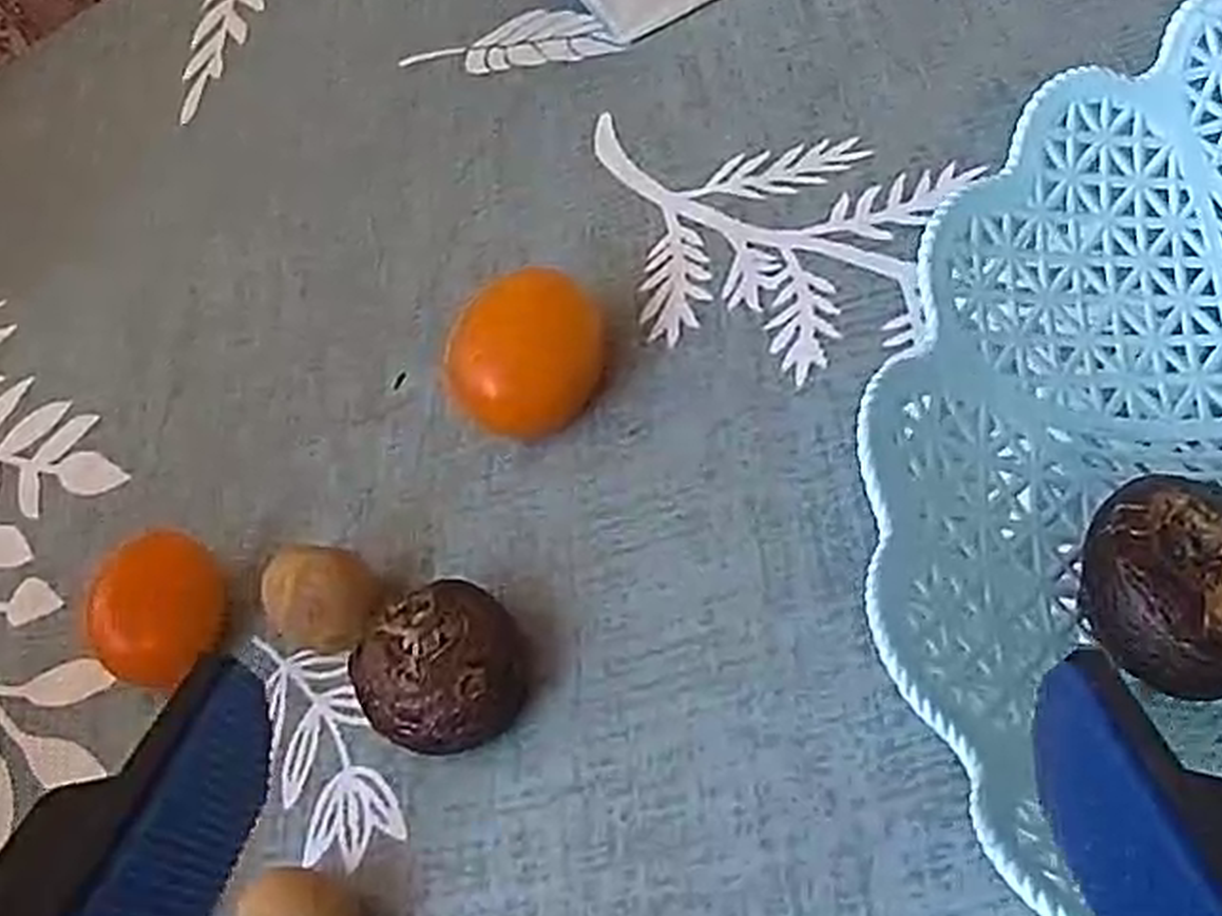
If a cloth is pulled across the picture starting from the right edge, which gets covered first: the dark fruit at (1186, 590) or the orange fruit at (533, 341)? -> The dark fruit.
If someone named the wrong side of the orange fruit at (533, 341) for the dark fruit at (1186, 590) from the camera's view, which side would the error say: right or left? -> Left.
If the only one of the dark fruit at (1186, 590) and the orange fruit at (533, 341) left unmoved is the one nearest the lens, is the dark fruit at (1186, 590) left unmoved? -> Yes.
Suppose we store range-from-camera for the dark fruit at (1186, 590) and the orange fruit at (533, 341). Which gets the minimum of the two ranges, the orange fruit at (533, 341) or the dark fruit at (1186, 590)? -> The dark fruit.
